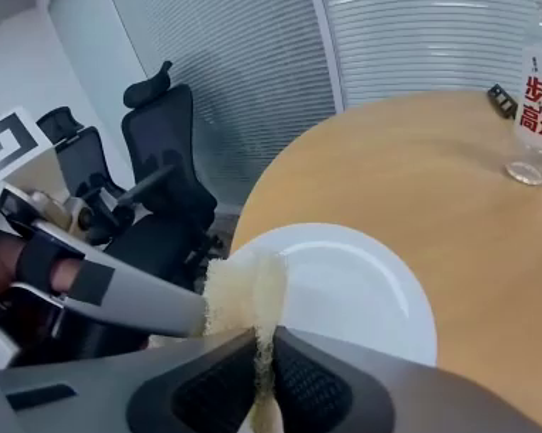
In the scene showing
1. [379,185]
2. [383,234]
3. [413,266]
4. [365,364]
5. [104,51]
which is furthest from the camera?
[104,51]

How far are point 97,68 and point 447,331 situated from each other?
2277mm

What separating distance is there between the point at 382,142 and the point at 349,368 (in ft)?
1.229

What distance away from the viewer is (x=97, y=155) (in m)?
1.173

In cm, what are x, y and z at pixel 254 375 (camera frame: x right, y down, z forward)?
(-0.8, 8.0, 9.3)

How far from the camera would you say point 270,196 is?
310 mm

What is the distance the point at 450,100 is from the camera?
43.3cm

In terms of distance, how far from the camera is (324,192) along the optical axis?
27.9 centimetres

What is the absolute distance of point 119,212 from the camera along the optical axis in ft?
4.190

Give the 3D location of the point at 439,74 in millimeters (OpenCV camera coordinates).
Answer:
(545, -467, 521)

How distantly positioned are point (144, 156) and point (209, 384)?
4.028 feet

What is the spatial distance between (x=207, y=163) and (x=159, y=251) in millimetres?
836

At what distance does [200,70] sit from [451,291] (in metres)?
1.259

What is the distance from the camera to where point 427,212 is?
19.9 cm

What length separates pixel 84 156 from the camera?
3.509 feet

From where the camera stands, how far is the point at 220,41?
0.811 m

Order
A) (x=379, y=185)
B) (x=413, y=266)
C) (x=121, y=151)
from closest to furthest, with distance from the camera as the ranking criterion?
1. (x=413, y=266)
2. (x=379, y=185)
3. (x=121, y=151)

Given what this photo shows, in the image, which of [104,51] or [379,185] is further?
[104,51]

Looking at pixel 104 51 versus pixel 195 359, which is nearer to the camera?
pixel 195 359

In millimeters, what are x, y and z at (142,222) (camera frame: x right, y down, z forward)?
(-695, 28, 1063)

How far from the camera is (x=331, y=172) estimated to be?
1.023 ft

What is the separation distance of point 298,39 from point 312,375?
96.3cm
